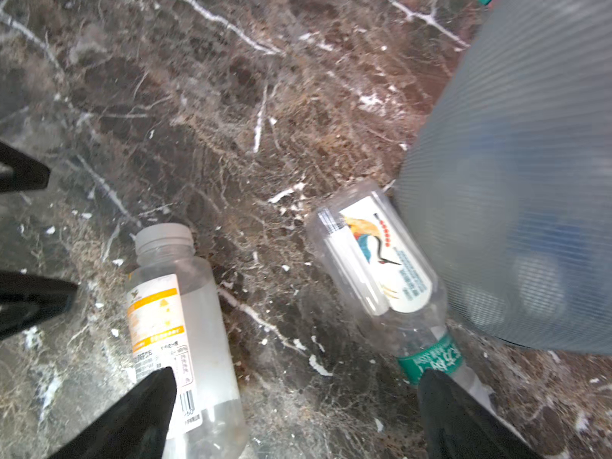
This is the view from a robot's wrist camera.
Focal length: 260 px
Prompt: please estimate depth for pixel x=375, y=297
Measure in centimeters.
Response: Estimated at 16.8 cm.

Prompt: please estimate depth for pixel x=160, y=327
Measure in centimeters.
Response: Estimated at 15.0 cm.

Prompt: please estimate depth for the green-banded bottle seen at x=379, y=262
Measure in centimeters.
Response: Estimated at 17.2 cm.

